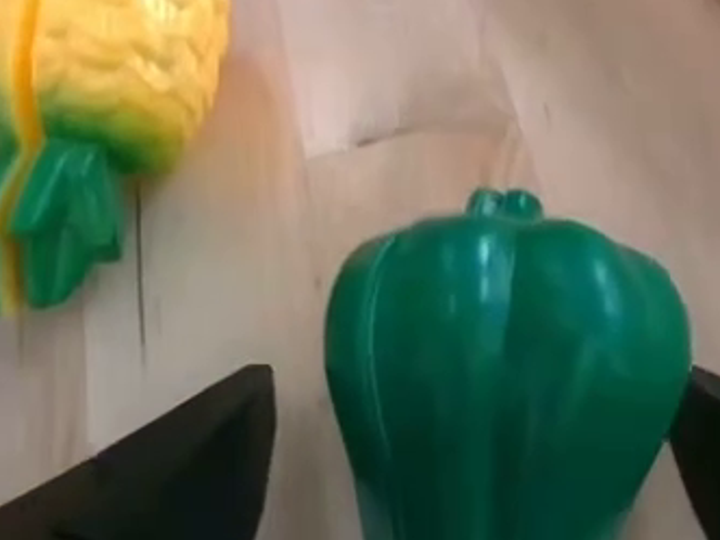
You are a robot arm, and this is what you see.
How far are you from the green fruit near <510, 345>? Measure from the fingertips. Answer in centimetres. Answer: 3.1
